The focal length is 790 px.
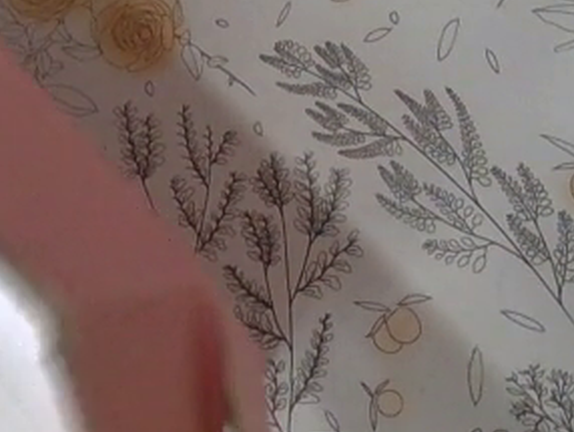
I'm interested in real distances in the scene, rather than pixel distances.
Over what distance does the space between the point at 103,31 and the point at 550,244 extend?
0.147 meters

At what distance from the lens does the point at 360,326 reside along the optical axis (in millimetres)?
216

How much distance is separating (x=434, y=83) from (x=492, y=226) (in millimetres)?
43

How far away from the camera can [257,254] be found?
0.225 metres

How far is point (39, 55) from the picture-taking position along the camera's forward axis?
0.816ft

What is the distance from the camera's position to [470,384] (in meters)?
0.209

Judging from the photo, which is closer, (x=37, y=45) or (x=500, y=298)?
(x=500, y=298)

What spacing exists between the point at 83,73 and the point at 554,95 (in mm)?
140

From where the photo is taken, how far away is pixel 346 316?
8.56 inches

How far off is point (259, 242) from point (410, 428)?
0.064 meters

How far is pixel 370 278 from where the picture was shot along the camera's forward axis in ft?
0.714

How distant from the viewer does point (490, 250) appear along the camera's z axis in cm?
21.3

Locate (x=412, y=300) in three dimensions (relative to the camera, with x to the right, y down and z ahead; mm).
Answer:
(33, 22, 215)

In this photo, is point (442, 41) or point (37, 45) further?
point (37, 45)

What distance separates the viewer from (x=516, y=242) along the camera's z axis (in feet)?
0.696

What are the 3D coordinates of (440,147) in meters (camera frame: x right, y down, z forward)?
(0.042, -0.019, 0.220)

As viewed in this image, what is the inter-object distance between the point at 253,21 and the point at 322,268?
3.05 inches

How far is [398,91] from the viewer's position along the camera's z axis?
224mm

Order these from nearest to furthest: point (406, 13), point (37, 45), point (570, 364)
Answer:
point (570, 364) → point (406, 13) → point (37, 45)

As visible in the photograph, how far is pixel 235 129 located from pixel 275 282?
47 millimetres

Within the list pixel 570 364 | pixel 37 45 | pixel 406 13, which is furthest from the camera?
pixel 37 45

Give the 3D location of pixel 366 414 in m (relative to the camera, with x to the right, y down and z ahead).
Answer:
(0.020, 0.052, 0.212)

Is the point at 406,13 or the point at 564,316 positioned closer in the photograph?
the point at 564,316
